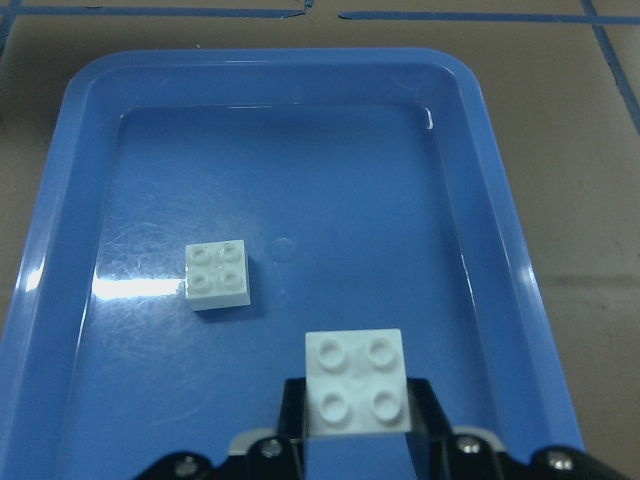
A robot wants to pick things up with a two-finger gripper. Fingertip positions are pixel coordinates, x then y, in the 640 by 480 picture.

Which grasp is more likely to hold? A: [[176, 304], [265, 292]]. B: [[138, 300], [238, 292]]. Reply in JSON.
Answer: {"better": "A", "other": "finger_hits_object"}

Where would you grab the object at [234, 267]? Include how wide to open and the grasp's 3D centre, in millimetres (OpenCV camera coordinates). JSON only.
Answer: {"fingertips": [[171, 284], [268, 273]], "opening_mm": 54, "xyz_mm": [-57, 22, 261]}

